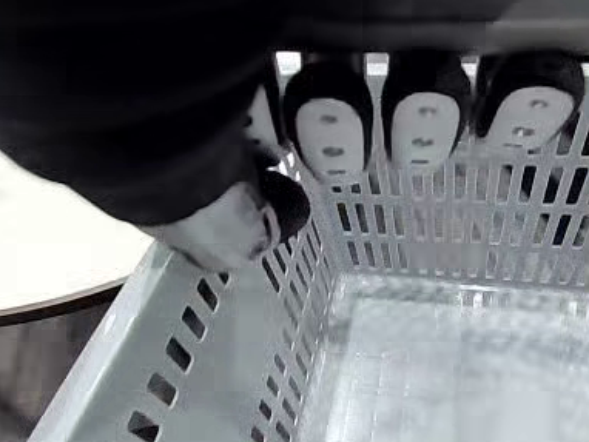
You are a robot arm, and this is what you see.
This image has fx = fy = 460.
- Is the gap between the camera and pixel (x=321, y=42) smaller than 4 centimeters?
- no
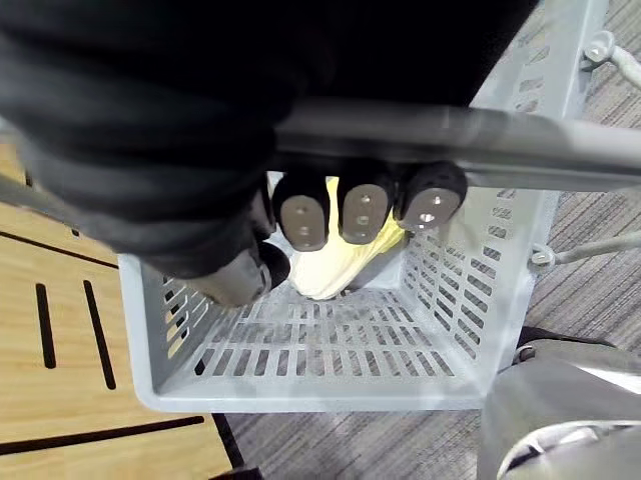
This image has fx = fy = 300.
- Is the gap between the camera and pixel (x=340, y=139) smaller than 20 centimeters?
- yes
